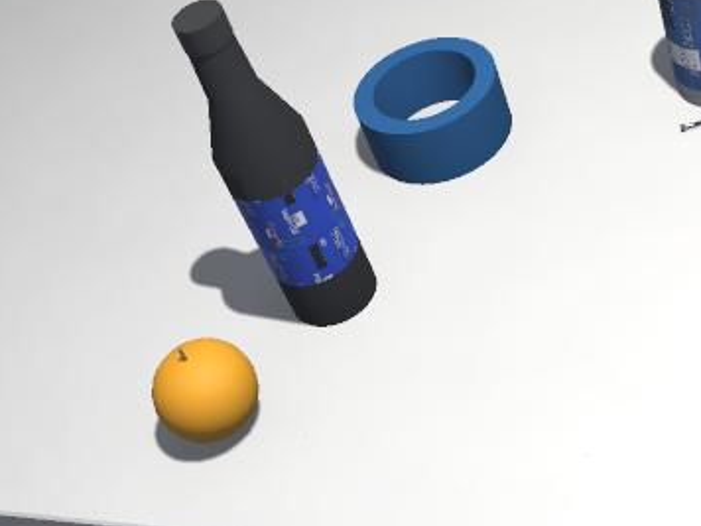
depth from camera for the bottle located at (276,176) 80 cm.
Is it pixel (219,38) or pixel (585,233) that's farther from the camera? Pixel (585,233).
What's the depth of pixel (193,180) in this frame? 105 cm.
